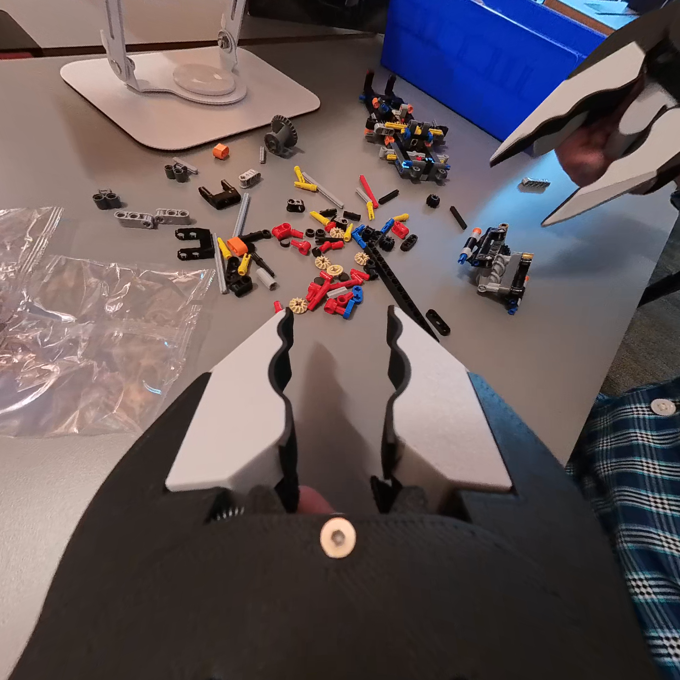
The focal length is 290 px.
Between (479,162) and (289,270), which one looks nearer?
(289,270)

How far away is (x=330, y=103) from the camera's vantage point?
1.197 feet

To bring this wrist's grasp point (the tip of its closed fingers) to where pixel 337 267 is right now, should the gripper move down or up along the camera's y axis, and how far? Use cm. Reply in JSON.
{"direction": "up", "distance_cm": 4.1}

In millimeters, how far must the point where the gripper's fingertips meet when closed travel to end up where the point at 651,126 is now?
239

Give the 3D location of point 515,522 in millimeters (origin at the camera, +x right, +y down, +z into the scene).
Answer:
(34, 35, 55)

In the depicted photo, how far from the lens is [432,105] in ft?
1.410

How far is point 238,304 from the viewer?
19.4cm

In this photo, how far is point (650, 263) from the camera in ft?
1.086

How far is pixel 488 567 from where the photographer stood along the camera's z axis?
0.046m

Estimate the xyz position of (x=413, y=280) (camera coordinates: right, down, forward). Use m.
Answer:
(0.062, -0.050, 0.239)

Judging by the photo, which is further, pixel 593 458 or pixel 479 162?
pixel 479 162

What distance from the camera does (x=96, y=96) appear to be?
0.875 feet

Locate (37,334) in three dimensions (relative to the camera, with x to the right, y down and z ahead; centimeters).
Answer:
(-16.6, -0.3, 15.6)

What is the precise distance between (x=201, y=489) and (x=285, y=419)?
0.94 inches

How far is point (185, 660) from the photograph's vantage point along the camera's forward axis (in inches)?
1.47

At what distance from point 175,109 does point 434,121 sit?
1.006 ft

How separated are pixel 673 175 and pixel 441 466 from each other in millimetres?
268

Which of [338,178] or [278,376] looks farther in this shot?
[338,178]

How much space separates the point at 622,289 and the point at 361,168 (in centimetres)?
29.9

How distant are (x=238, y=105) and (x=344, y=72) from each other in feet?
0.701

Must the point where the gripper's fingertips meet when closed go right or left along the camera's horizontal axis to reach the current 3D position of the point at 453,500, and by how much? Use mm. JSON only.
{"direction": "right", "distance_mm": 24}

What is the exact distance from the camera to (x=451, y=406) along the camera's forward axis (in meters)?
0.080

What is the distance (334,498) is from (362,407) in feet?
0.171

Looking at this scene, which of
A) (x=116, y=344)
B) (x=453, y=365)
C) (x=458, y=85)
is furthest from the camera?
(x=458, y=85)

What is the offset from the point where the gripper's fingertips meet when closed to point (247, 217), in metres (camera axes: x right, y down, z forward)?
(-0.076, -0.085, 0.084)

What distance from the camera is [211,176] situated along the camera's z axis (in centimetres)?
25.2

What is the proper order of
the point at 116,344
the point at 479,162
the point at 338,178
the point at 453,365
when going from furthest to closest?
the point at 479,162
the point at 338,178
the point at 116,344
the point at 453,365
